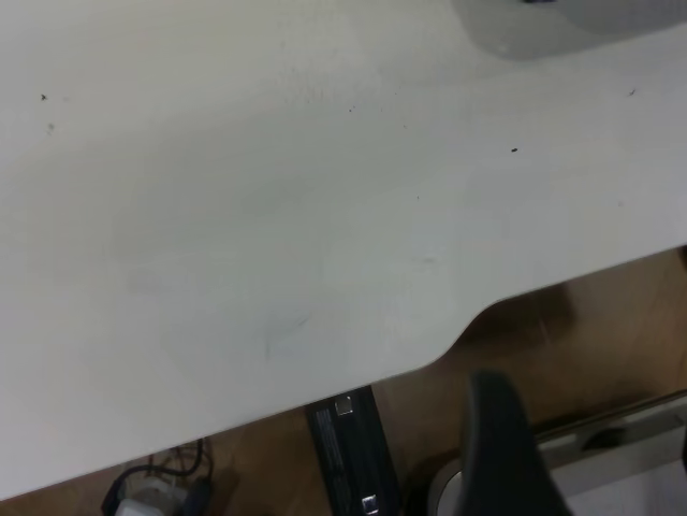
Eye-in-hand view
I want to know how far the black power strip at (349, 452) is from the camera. Roughly 109.4 cm.
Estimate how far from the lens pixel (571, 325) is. Roughly 129.5 cm.
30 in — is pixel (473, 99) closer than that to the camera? Yes.
